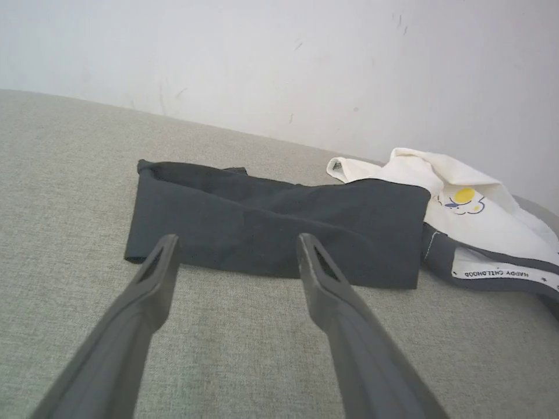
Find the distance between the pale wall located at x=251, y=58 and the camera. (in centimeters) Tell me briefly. The camera sees the pale wall located at x=251, y=58 at a depth of 51 centimeters.
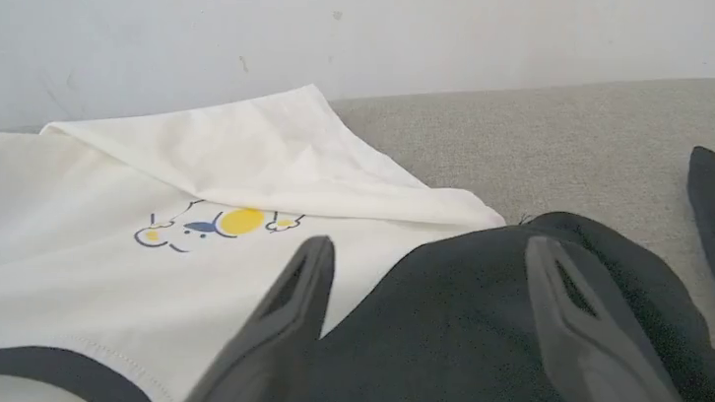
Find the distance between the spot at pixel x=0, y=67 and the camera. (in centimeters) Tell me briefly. The camera sees the spot at pixel x=0, y=67 at a depth of 65 centimeters.
